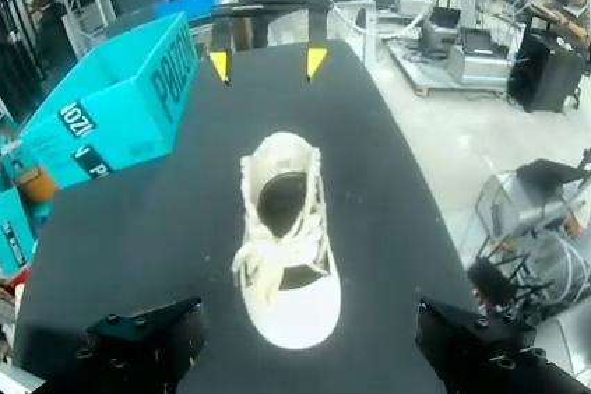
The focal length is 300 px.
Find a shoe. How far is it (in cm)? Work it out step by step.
Position in the image: (282, 267)
Edges: (241, 248), (328, 235)
Apparent span = √((328 - 241)² + (248 - 235)²) = 88 px
Real span ≈ 7.9 cm
Depth = focal length · real span / apparent span = 300 · 7.9 / 88 = 26.9 cm
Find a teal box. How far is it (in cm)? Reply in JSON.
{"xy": [112, 115], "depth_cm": 37.0}
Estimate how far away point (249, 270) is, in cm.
25.9
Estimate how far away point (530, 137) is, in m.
1.48
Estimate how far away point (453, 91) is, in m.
1.79
